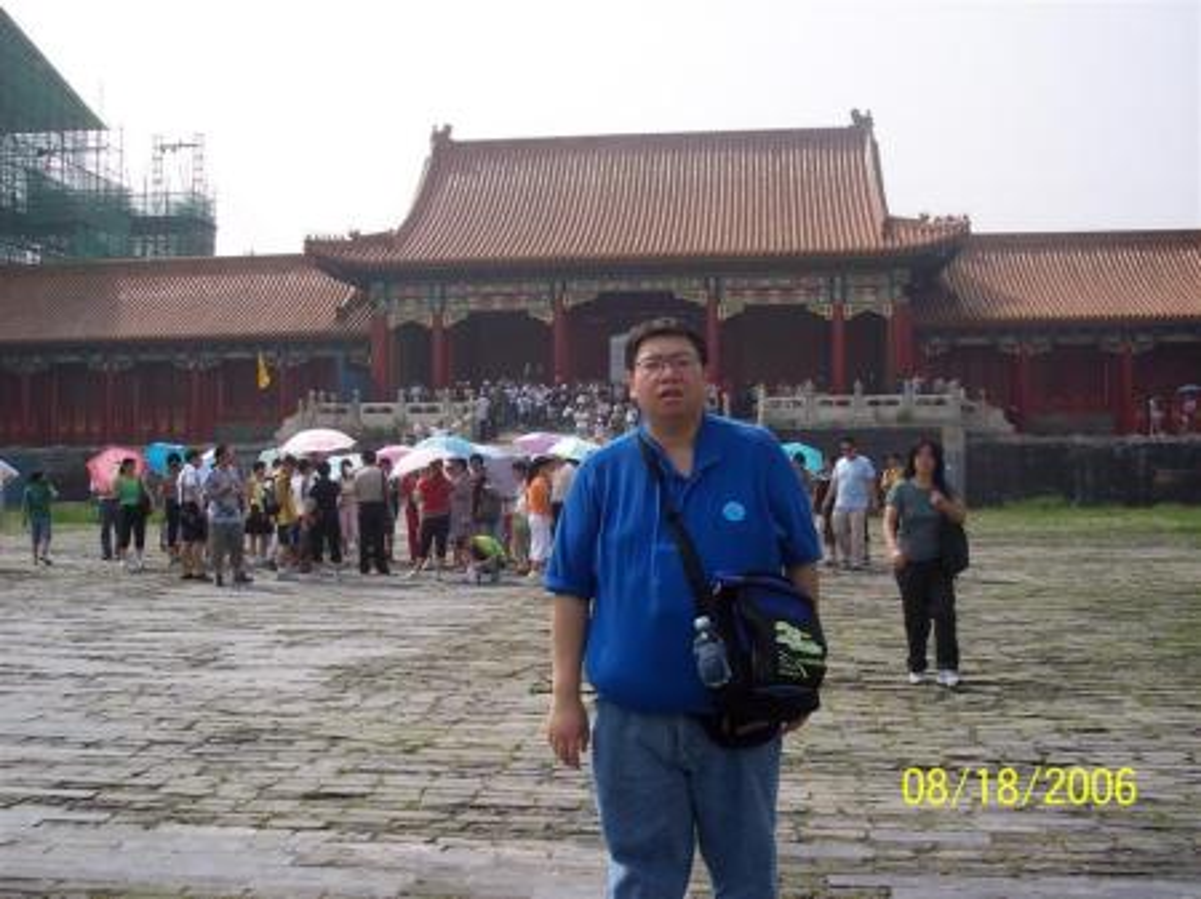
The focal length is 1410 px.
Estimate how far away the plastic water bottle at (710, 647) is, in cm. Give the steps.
Endpoints: (701, 615), (717, 688)
Actual size ≈ 16.5 cm
Size in the image = √((717 - 701)² + (688 - 615)²) = 75 px
Distance from the camera = focal length · actual size / size in the image = 1410 · 16.5 / 75 = 310.2 cm
